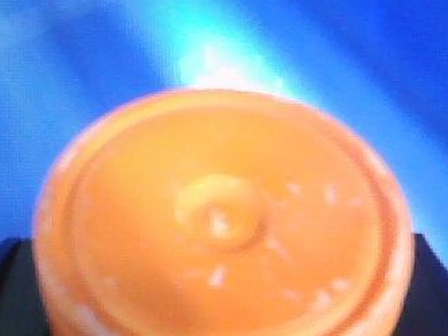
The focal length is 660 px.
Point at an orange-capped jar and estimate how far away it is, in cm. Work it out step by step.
Pixel: (225, 234)
Endpoints: (36, 266), (411, 266)
Apparent size = 411 − 36 = 375 px
Physical size ≈ 4.4 cm
Distance = focal length × physical size / apparent size = 660 × 4.4 / 375 = 7.7 cm
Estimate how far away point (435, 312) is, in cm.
8.4
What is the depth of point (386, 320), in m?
0.076
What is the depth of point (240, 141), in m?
0.090
